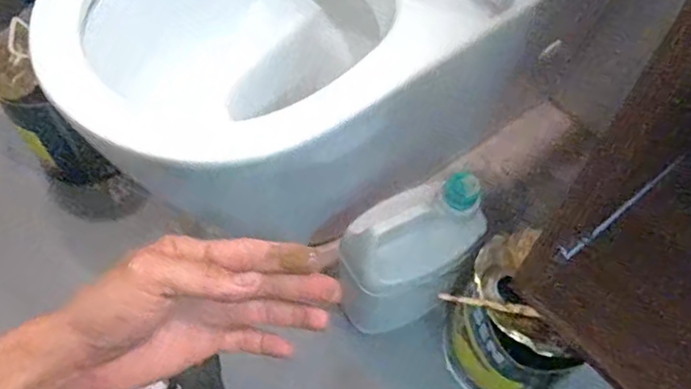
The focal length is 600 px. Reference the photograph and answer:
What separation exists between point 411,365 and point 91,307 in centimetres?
58.2

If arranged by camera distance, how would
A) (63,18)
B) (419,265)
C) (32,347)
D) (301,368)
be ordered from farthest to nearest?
(301,368) > (419,265) > (63,18) > (32,347)

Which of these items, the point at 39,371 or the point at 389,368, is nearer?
the point at 39,371

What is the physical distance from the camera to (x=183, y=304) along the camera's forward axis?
0.36 m

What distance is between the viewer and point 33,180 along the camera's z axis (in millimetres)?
947

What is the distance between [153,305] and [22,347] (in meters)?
0.07

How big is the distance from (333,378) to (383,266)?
8.96 inches

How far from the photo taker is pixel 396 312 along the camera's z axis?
33.01 inches

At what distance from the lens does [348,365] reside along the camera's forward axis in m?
0.83

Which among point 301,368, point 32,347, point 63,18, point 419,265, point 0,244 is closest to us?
point 32,347

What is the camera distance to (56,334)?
0.32 m

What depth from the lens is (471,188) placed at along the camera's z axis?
0.68 m

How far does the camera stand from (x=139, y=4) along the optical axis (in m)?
0.66

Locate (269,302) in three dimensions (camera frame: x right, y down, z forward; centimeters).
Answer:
(-4.7, 6.6, 36.9)

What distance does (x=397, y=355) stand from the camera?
2.719 feet

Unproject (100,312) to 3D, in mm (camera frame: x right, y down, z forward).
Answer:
(-129, 62, 316)

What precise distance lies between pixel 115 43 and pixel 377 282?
15.37 inches

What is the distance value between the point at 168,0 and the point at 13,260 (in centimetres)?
53.2

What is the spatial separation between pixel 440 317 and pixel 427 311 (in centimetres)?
1.9

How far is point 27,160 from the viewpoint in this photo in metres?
0.94

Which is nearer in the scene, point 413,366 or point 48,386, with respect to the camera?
point 48,386

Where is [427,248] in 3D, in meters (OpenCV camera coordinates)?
(0.096, 0.064, 0.705)

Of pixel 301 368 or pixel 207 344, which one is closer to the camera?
pixel 207 344
